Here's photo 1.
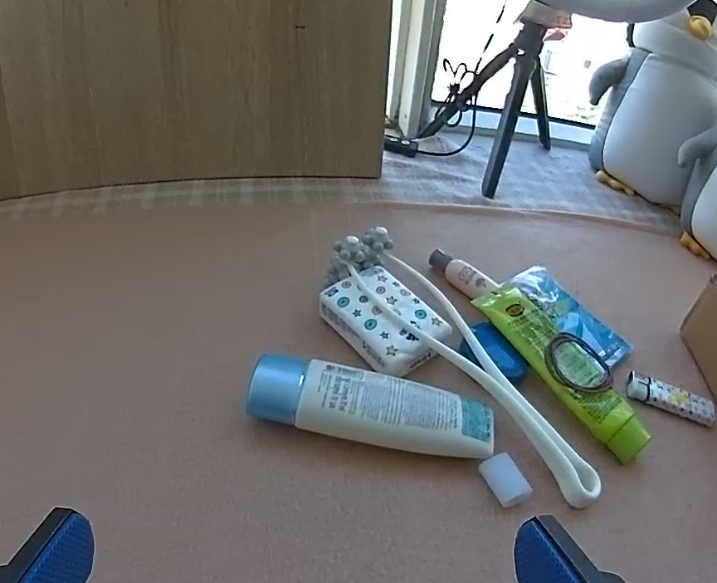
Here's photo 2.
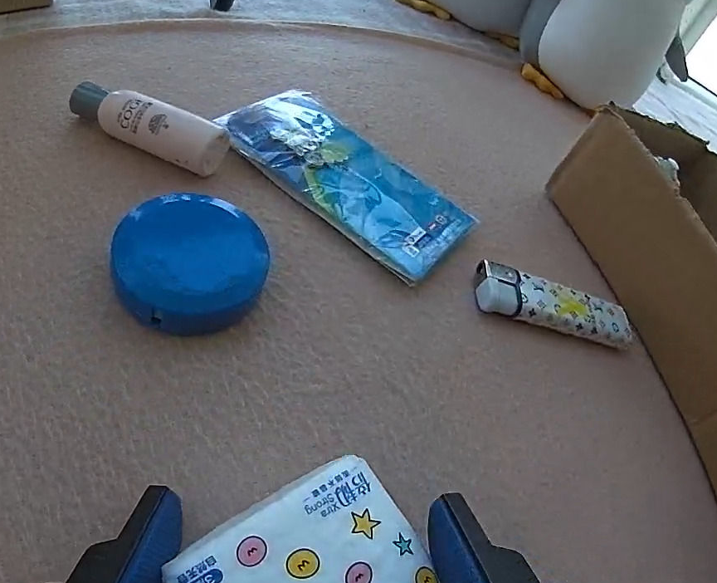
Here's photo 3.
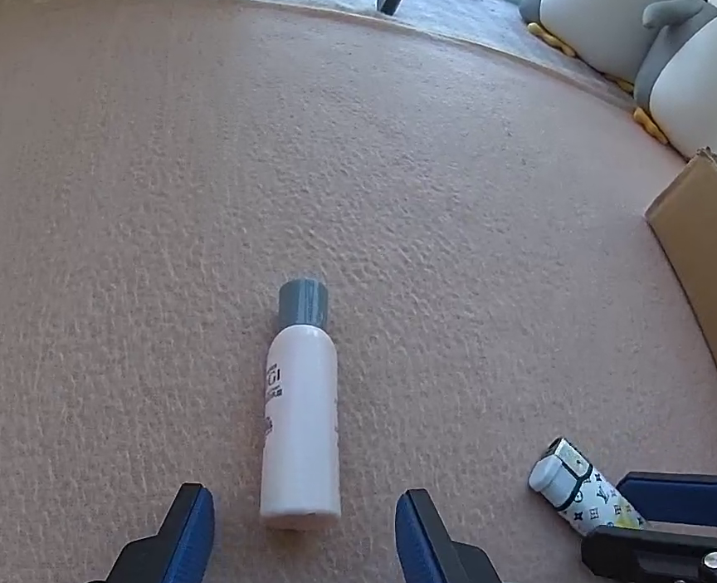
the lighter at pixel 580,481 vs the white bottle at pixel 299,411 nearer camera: The white bottle.
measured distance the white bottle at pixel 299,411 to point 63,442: 66 millimeters.
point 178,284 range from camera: 157 millimeters.
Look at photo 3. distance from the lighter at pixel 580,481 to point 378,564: 74 millimeters.
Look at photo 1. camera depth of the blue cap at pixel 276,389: 274 millimeters.
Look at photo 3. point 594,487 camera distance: 151 millimeters.
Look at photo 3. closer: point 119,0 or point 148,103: Point 148,103.
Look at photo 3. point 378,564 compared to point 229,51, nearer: Point 378,564.
